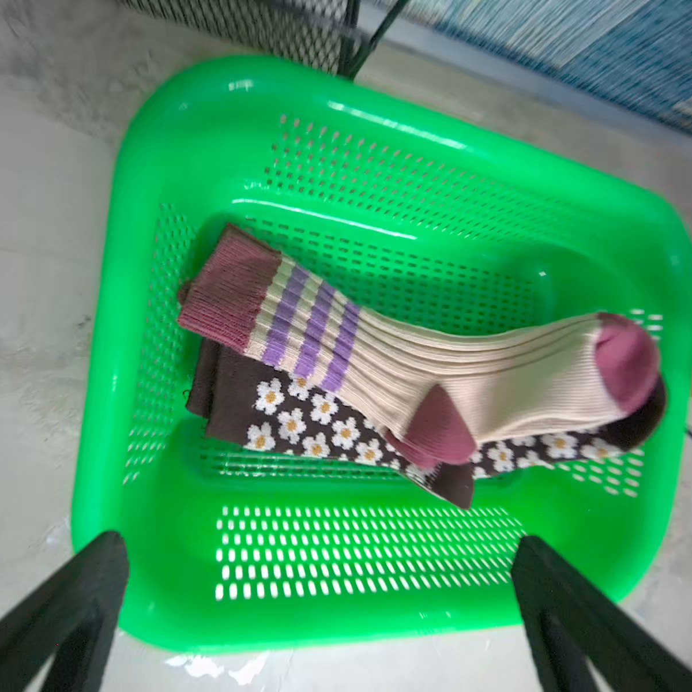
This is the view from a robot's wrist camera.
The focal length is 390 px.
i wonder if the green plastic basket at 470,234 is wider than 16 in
No
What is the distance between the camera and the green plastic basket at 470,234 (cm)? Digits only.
29.5
